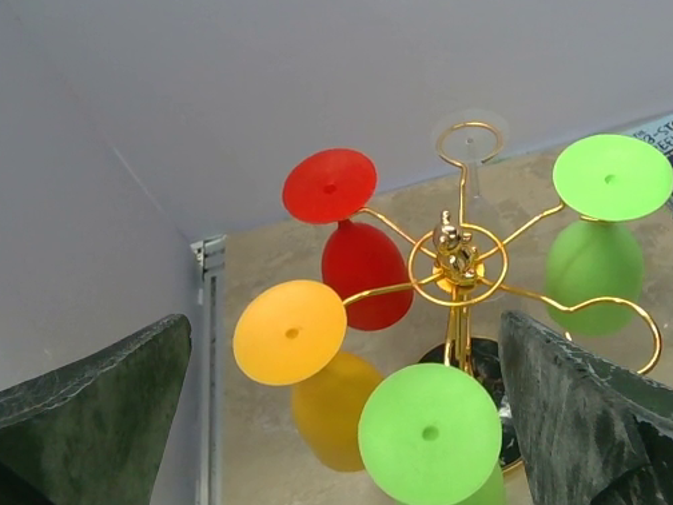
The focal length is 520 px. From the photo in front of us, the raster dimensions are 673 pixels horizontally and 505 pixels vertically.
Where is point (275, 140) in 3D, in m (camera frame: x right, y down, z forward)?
(-0.083, -0.154, 0.721)

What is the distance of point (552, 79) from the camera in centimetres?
69.5

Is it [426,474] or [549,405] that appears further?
[426,474]

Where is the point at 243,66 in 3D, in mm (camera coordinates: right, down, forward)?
(-112, -226, 631)

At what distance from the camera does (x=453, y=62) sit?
0.66 meters

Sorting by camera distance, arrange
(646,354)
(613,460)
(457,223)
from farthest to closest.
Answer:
(646,354) > (457,223) > (613,460)

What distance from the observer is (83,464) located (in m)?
0.10

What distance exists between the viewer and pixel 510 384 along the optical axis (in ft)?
0.44

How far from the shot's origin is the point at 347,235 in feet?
1.47

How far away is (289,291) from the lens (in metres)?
0.35

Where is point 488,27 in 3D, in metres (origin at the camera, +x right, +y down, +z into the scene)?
(0.190, -0.282, 0.629)

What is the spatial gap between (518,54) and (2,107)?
590 millimetres

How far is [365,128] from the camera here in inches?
28.52

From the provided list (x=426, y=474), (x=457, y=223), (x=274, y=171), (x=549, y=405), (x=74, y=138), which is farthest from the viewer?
(x=274, y=171)

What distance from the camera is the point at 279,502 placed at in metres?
0.57

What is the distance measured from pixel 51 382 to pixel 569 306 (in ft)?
1.32

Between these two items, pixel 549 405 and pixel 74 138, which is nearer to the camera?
pixel 549 405

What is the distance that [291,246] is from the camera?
0.79m

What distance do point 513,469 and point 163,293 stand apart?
1.616ft

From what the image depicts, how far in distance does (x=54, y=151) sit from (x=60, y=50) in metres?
0.12

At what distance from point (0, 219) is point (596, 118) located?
766 millimetres

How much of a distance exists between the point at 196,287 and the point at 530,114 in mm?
564

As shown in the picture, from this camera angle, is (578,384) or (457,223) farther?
(457,223)
